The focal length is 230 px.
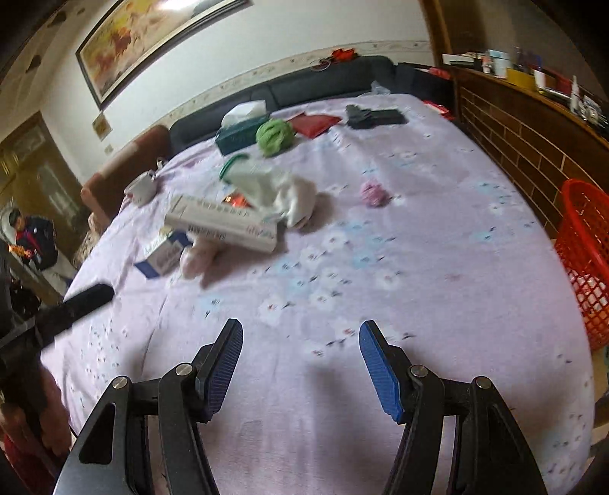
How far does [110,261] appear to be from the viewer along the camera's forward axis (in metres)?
0.365

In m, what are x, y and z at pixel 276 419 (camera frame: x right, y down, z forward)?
(-0.016, 0.102, 0.128)

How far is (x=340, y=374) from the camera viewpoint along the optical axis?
13.9cm

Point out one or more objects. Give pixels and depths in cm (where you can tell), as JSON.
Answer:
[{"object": "long white box", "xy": [224, 222], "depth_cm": 20.9}, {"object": "red basket", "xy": [586, 247]}, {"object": "pink wad", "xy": [375, 192], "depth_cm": 22.2}, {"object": "red pouch", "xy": [316, 123], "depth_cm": 42.2}]

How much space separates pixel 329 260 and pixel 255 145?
0.414 m

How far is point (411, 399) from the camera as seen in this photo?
6.3 cm

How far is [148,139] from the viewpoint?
146.2cm

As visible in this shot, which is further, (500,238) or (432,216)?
(432,216)

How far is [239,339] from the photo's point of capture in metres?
0.112

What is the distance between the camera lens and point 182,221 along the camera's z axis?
18.9 cm

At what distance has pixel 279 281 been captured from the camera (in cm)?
20.6

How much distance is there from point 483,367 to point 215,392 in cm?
15.4

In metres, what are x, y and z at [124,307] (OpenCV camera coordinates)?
(-0.241, 0.062, 0.251)

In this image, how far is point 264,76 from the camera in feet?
4.271

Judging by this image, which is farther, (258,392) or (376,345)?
(258,392)

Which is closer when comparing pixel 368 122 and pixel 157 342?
pixel 157 342

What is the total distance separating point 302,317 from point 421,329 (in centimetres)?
8.8

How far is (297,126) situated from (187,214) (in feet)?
1.237
